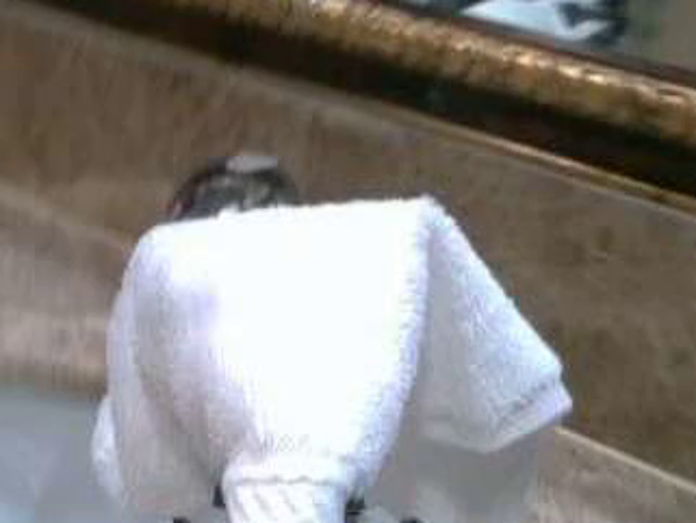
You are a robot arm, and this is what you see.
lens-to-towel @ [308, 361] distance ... 182 mm.
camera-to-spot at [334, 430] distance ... 173 mm.
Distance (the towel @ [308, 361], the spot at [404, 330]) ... 27 mm.
